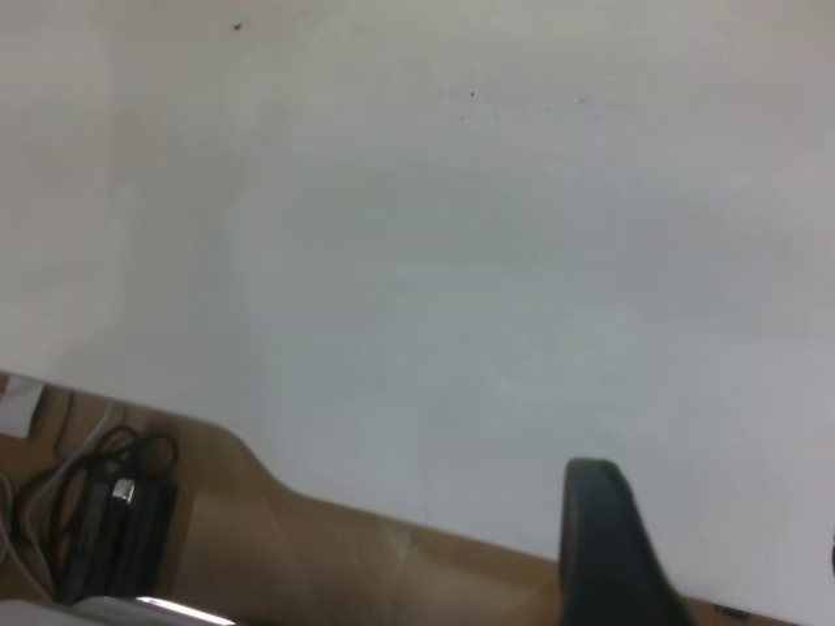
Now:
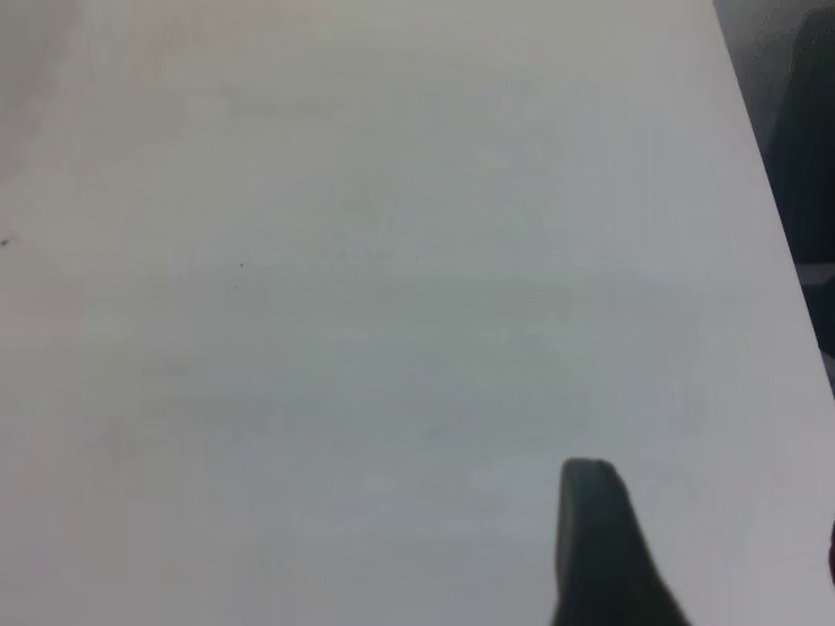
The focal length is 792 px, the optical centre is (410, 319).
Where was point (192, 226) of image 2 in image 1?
[428, 37]
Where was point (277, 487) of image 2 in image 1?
[476, 340]
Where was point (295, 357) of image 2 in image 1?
[515, 207]
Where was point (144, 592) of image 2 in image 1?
[337, 413]
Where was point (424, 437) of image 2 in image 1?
[640, 321]
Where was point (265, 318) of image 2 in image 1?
[490, 157]
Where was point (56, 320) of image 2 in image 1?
[281, 122]
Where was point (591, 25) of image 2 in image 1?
out of view
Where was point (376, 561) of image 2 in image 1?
[565, 437]
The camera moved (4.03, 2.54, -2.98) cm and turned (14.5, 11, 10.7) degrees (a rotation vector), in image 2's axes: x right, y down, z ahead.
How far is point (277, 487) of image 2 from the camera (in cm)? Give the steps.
Same point in image 1: (476, 340)
Lens distortion: small
Corrected for the turn = (476, 340) rotated by (-14.5, -11, -10.7) degrees = (345, 547)
Disparity in x = 345 − 277 = 68 px
Pixels from centre = 345 − 410 = -65 px
Depth = (focal length × move right − pixels from centre × move ahead) / disparity = (792 × 4.03 − (-65) × (-2.98)) / 68 = (3191.76 − 193.7) / 68 = 2998.06 / 68 = 44.1 cm
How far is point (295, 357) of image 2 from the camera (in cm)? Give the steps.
Same point in image 1: (515, 207)
Lens distortion: small
Corrected for the turn = (515, 207) rotated by (-14.5, -11, -10.7) degrees = (359, 405)
Disparity in x = 359 − 295 = 64 px
Pixels from centre = 359 − 410 = -51 px
Depth = (focal length × move right − pixels from centre × move ahead) / disparity = (792 × 4.03 − (-51) × (-2.98)) / 64 = (3191.76 − 151.98) / 64 = 3039.78 / 64 = 47.5 cm
